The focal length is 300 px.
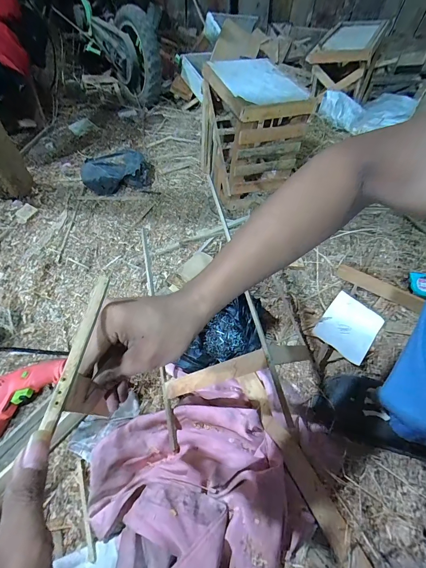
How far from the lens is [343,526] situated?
1.432ft

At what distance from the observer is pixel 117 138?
119.6 centimetres

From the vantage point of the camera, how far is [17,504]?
0.538 ft

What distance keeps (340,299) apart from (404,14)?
87.52 inches

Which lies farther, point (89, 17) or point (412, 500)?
point (89, 17)

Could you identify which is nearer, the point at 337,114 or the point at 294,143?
the point at 294,143

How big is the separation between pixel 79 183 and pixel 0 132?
0.233 m

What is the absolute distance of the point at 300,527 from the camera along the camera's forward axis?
1.409ft

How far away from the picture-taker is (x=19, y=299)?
2.255ft

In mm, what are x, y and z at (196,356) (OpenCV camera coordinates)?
(-31, 135, 554)

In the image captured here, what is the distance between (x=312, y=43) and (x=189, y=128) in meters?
1.347

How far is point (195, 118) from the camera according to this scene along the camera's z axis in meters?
1.273

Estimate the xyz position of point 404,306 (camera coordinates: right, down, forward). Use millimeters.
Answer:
(425, 51, 656)

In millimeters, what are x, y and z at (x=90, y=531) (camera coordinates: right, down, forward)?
(-179, 361, 432)

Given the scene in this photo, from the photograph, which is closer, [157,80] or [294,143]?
[294,143]

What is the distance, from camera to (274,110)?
69.6 cm

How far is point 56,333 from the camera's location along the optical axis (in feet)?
2.150

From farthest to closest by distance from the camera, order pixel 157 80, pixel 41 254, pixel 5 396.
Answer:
pixel 157 80 > pixel 41 254 > pixel 5 396

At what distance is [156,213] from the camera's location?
0.878 m

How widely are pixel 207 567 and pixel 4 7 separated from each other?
4.881 ft

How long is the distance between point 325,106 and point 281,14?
1.028m

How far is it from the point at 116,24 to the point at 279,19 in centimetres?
96.9

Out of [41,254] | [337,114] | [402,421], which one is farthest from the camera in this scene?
[337,114]
